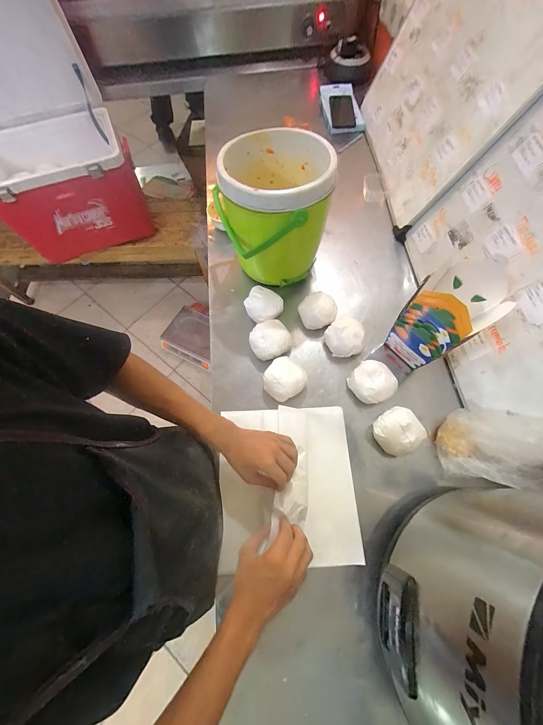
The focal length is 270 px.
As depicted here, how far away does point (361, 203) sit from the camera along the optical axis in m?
0.852

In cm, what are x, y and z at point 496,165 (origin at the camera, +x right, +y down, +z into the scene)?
(43.3, -37.8, 52.6)

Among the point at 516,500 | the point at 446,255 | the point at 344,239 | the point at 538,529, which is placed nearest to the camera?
the point at 538,529

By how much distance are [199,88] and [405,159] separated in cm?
92.1

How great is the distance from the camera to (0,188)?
0.785 meters

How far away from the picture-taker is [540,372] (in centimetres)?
44.9

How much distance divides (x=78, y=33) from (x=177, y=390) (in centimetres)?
114.2

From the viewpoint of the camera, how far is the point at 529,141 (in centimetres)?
47.7

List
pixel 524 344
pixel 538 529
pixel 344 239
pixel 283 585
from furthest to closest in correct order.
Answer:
1. pixel 344 239
2. pixel 524 344
3. pixel 283 585
4. pixel 538 529

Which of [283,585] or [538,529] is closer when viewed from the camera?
[538,529]

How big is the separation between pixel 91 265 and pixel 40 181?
741 millimetres

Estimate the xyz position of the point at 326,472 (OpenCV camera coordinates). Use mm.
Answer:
(106, 212, 526)

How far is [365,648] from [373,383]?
41.4 centimetres

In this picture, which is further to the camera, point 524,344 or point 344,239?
point 344,239

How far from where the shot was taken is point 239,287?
0.683m

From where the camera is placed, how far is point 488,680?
27.2cm

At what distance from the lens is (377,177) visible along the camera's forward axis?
84.0 cm

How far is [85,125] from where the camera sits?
87.3cm

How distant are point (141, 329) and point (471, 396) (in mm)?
1599

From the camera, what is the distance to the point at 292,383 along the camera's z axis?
532mm

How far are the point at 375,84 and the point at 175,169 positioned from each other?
1264mm

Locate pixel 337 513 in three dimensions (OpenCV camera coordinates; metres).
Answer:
(0.120, 0.273, 0.496)

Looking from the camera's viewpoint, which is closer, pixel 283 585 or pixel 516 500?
pixel 516 500
